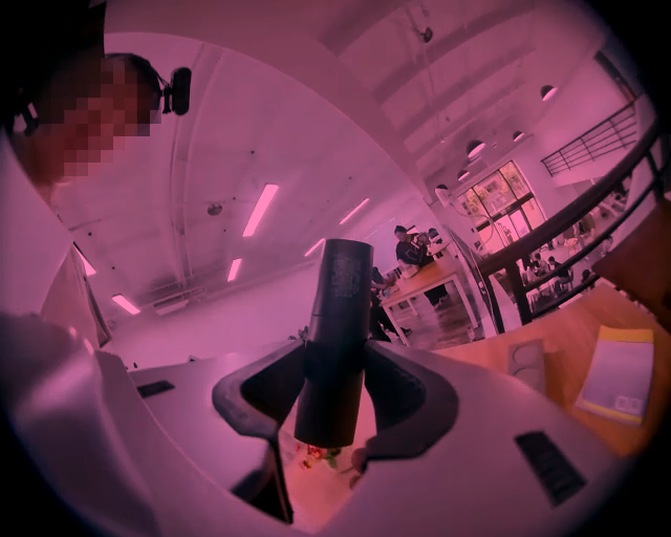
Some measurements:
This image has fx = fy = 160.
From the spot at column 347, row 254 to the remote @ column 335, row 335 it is 0.2 feet.
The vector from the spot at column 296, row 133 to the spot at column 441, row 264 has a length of 9.8 feet.
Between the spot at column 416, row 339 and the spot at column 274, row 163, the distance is 12.0 feet.
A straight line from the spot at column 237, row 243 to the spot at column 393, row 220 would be 15.7 feet long.
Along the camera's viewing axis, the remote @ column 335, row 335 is 0.3 feet out.
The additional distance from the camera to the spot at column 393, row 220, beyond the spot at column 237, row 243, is 3.7 feet.
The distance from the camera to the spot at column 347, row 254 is 0.4 feet.
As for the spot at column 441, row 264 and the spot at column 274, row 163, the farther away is the spot at column 274, row 163.
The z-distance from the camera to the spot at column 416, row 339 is 6.4 feet.
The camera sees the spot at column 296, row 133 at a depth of 7.0 feet.
